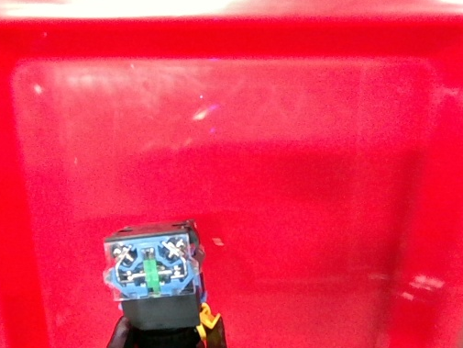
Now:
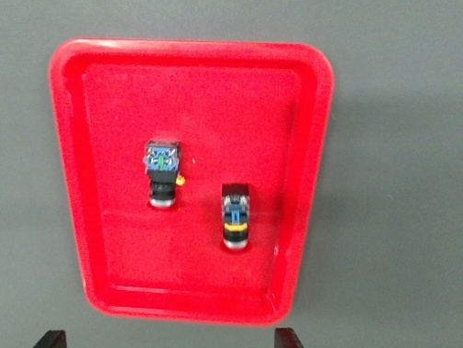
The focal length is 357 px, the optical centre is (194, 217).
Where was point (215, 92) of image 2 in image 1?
[264, 107]
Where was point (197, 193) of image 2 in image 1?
[224, 298]
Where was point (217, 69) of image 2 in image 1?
[269, 62]
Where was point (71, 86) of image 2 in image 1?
out of view
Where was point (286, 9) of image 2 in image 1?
out of view
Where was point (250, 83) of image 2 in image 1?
[335, 88]
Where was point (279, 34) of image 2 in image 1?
out of view
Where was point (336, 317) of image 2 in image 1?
out of view
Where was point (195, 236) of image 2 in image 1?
out of view
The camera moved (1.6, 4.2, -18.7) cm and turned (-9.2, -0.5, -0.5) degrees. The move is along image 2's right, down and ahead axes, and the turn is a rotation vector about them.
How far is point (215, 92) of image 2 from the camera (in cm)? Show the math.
In image 1: (264, 107)
Lens distortion: small
Corrected for the turn = (264, 107) rotated by (9.2, 0.5, 0.5) degrees = (273, 41)
Parallax in x = 273 − 215 = 58 px
Pixels from centre = 273 − 194 = 79 px
Depth = (focal length × move right − pixels from centre × move ahead) / parallax = (357 × 1.6 − 79 × (-18.7)) / 58 = (571.2 − (-1477.3)) / 58 = 2048.5 / 58 = 35.3 cm
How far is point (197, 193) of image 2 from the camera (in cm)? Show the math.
In image 1: (224, 298)
Lens distortion: small
Corrected for the turn = (224, 298) rotated by (9.2, 0.5, 0.5) degrees = (226, 240)
Parallax in y = 240 − 193 = 47 px
Pixels from centre = 240 − 217 = 23 px
Depth = (focal length × move down − pixels from centre × move ahead) / parallax = (357 × 4.2 − 23 × (-18.7)) / 47 = (1499.4 − (-430.1)) / 47 = 1929.5 / 47 = 41.1 cm
